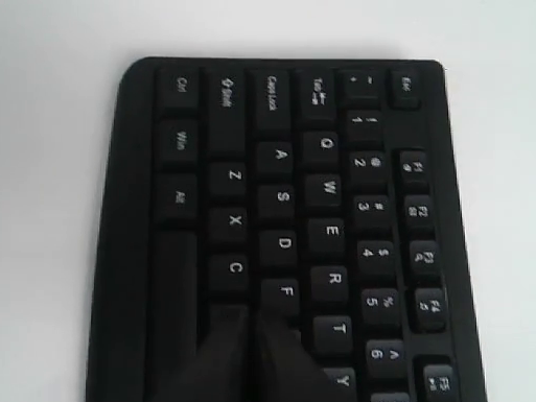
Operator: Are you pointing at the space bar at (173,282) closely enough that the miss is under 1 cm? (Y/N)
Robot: N
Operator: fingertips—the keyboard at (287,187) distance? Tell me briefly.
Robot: The keyboard at (287,187) lies roughly 9.9 cm from the fingertips.
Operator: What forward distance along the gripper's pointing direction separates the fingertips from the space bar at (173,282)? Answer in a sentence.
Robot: Along where the gripper points, the separation between its tips and the space bar at (173,282) is 7.2 cm.
